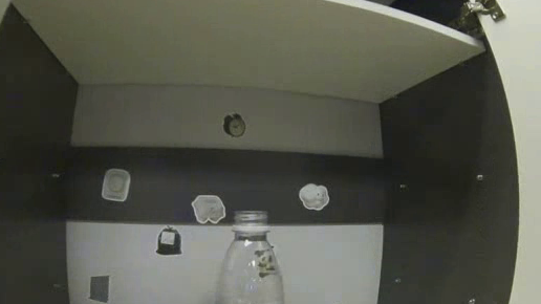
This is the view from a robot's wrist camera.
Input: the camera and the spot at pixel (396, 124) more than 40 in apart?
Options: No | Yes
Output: No
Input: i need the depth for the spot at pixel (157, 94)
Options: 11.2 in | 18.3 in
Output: 18.3 in
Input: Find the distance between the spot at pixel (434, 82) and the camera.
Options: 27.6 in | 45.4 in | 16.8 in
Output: 16.8 in
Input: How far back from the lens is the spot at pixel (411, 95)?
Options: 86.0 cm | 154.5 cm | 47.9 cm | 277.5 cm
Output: 47.9 cm
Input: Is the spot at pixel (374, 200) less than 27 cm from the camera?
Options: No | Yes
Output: No
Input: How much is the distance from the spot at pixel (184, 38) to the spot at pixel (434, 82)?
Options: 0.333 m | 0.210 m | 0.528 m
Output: 0.333 m
